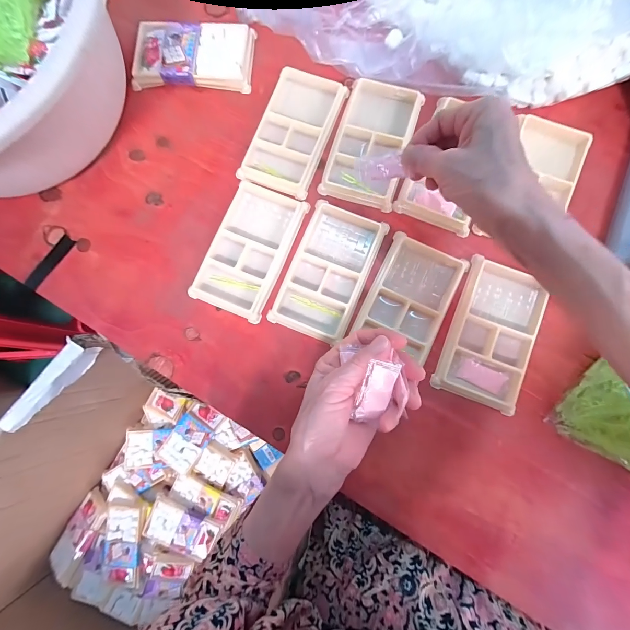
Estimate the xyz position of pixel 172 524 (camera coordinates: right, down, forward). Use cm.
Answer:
(-26.8, 39.5, 57.2)

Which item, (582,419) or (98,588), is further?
(98,588)

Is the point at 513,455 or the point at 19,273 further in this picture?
the point at 19,273

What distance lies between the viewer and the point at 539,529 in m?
0.275

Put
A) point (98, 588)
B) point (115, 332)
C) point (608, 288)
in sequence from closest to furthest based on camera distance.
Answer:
point (608, 288) < point (115, 332) < point (98, 588)

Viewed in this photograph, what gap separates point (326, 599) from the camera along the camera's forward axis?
29.7 cm

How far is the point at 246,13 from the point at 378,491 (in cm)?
53.0

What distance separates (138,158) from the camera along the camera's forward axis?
34.3 centimetres

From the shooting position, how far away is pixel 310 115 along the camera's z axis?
33.0 centimetres

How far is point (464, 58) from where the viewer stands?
1.044 ft

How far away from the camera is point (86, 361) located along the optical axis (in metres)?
0.399

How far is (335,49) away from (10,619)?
0.972 m

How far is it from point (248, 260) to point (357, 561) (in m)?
0.332

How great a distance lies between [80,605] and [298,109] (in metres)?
0.934

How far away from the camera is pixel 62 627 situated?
554mm

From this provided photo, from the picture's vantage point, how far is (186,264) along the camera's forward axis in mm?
326

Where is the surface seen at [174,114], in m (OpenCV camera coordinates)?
(-0.163, -0.232, 0.351)

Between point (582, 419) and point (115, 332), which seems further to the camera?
point (115, 332)

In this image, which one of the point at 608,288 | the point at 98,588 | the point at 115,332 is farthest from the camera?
the point at 98,588

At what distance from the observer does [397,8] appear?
326mm

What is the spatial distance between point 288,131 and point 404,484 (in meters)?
0.378

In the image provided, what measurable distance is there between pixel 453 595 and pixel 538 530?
0.100 m

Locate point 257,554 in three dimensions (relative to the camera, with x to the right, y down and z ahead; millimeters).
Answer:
(-47, 196, 248)
